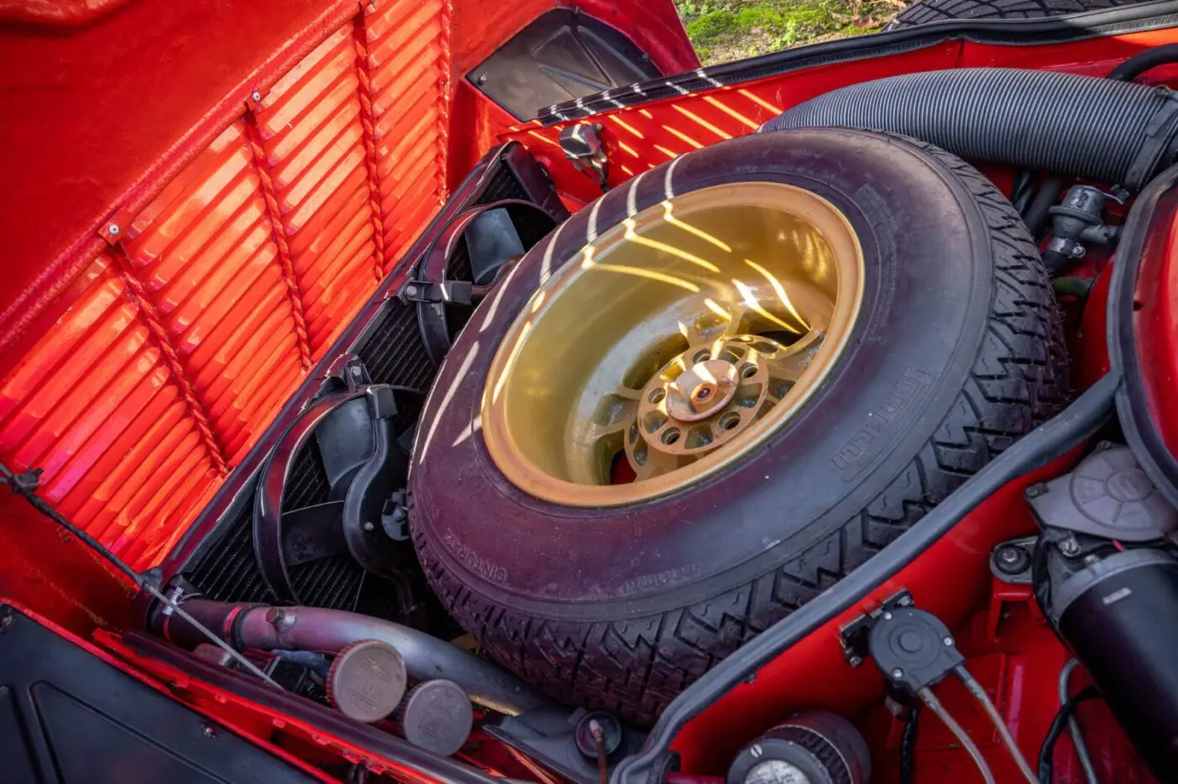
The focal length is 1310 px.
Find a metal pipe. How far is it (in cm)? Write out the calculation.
Position in the image: (356, 631)
Opposite edges: (183, 603), (554, 705)
Span in pixels = √((554 - 183)² + (705 - 603)²) = 385 px
True span ≈ 36.0 cm
Distance = focal length · true span / span in pixels = 1310 · 36.0 / 385 = 122.5 cm
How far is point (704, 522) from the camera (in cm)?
105.9
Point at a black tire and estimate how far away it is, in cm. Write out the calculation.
Position in the image: (839, 486)
Opposite edges: (476, 637), (1027, 236)
Span in pixels = √((1027 - 476)² + (637 - 236)²) = 681 px
True span ≈ 56.3 cm
Distance = focal length · true span / span in pixels = 1310 · 56.3 / 681 = 108.3 cm
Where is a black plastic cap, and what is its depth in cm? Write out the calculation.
Position in the image: (912, 648)
Opposite edges: (872, 627), (952, 669)
Span in pixels = √((952 - 872)² + (669 - 627)²) = 90 px
True span ≈ 6.6 cm
Distance = focal length · true span / span in pixels = 1310 · 6.6 / 90 = 96.1 cm
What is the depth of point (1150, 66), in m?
1.28
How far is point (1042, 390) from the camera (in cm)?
106.5
